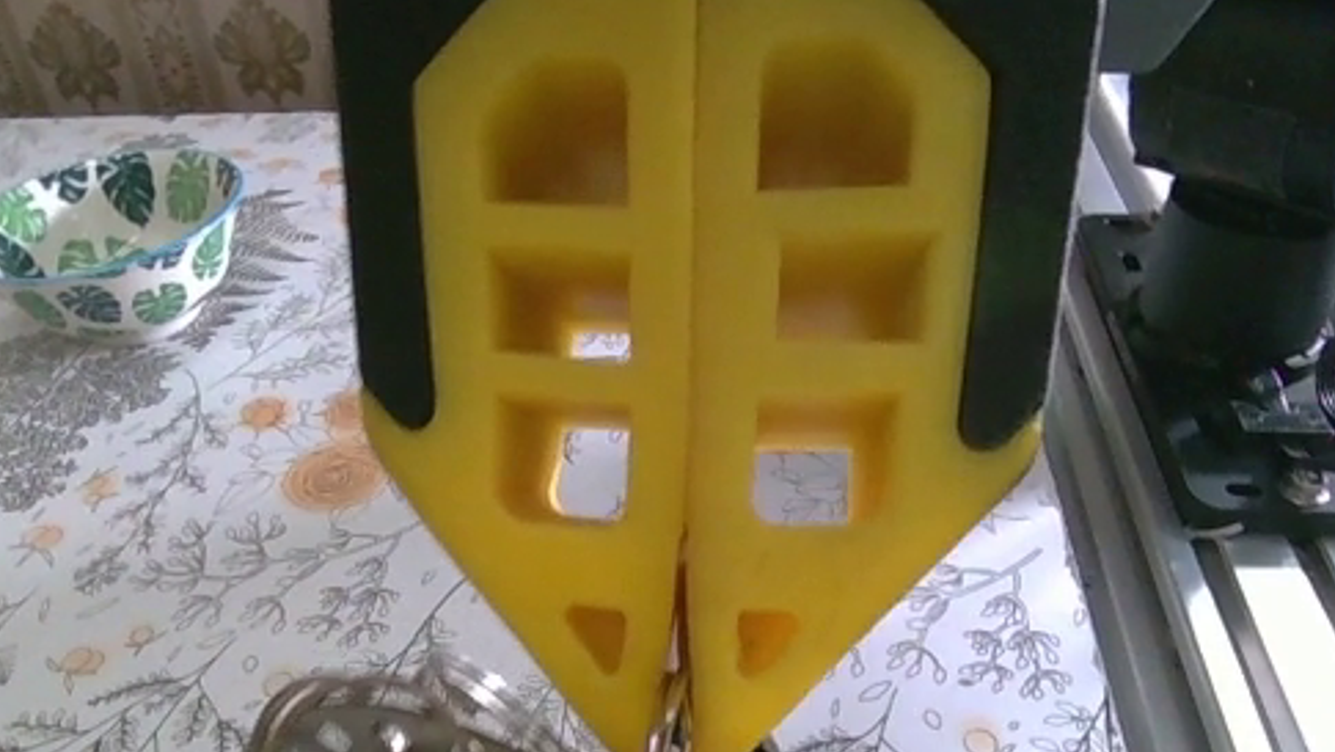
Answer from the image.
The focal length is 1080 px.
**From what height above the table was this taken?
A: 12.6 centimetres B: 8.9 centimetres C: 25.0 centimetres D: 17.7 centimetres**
C

